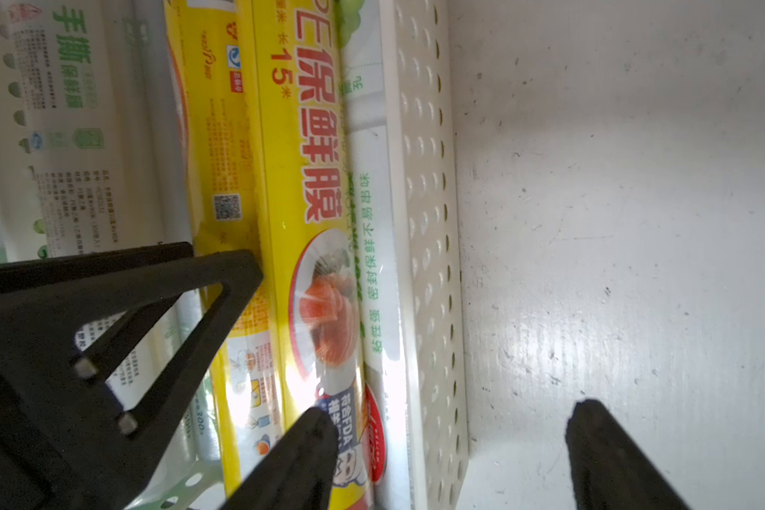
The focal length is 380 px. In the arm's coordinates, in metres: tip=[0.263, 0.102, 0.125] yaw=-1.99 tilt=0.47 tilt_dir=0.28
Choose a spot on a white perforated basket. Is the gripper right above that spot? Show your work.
White perforated basket: pixel (411, 72)
Spot straight below the gripper: (518, 291)
Offset right in the image ~ -0.034 m
Offset up in the image ~ 0.094 m
Image right, in the arm's axes = (cos(yaw), sin(yaw)) = (cos(-1.99), sin(-1.99)) = (-0.407, -0.913)
Image up, in the arm's axes = (-sin(yaw), cos(yaw)) = (0.913, -0.407)
Move = offset right * image right + offset up * image up = -0.034 * (-0.407, -0.913) + 0.094 * (0.913, -0.407) = (0.100, -0.007) m
New position = tip + move = (0.263, 0.102) + (0.100, -0.007) = (0.363, 0.095) m
Distance to move = sqrt(0.100**2 + (-0.007)**2) = 0.100 m
Lined up (within 0.02 m)? 0.100 >= 0.02, so no
